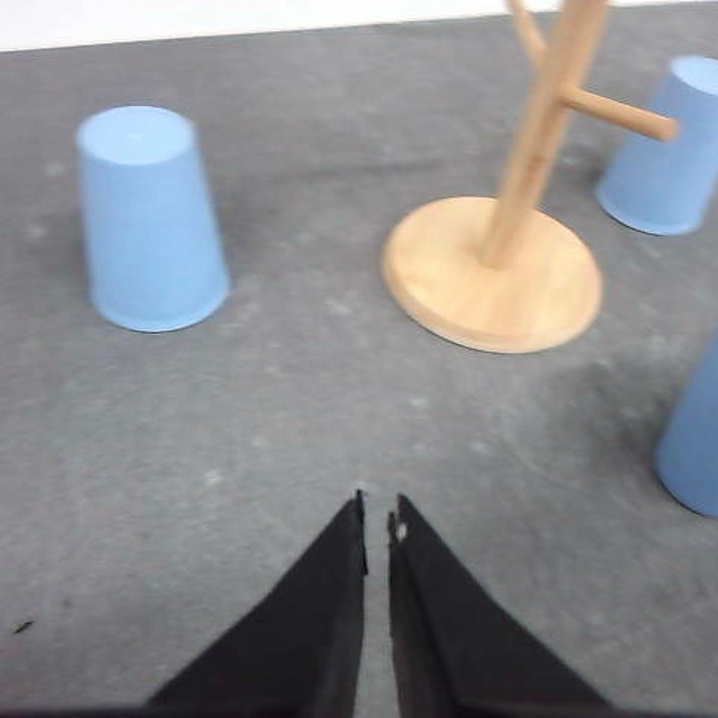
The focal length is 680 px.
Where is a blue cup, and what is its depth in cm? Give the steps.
Pixel: (153, 246)
Endpoints: (140, 106), (163, 330)
Size in the image = √((163 − 140)² + (330 − 106)²) = 225 px
Actual size ≈ 12.7 cm
Distance = focal length × actual size ÷ size in the image = 680 × 12.7 ÷ 225 = 38.4 cm
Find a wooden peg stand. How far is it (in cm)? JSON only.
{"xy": [485, 269], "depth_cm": 46.3}
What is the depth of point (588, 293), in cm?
46.2
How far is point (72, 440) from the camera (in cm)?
36.0
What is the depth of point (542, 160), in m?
0.40
